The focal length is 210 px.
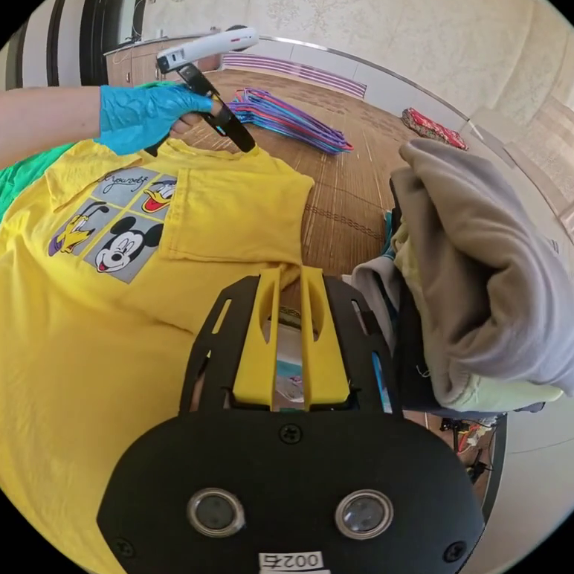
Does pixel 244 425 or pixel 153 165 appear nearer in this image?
pixel 244 425

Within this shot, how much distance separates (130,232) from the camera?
205 mm

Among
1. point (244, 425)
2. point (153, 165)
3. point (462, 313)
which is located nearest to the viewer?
point (244, 425)

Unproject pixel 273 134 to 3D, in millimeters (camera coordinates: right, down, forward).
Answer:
(-34, -378, 434)

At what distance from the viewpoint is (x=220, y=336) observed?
0.078 m

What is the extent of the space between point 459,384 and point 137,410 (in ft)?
0.756

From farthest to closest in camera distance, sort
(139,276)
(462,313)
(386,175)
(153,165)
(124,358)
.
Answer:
(386,175) → (153,165) → (139,276) → (124,358) → (462,313)

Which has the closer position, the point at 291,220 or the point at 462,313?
the point at 462,313

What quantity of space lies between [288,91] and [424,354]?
1.310m

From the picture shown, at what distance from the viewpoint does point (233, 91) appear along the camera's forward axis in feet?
2.180

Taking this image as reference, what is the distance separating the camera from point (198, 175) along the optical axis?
275 mm

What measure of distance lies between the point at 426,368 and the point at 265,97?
78.4 centimetres

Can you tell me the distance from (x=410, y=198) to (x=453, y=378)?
14.8cm

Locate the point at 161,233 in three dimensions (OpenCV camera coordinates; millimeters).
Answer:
(-149, -62, 215)

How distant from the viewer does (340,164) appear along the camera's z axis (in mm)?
425

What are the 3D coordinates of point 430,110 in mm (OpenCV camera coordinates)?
(1254, -1515, 1129)

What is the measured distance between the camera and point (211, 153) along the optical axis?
1.075 feet

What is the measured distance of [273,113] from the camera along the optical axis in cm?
37.5

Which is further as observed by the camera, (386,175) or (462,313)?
(386,175)

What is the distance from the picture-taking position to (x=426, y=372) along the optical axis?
0.417 ft

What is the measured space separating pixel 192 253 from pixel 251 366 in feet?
0.593

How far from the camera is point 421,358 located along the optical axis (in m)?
0.140

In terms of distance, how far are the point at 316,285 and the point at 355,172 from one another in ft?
1.429
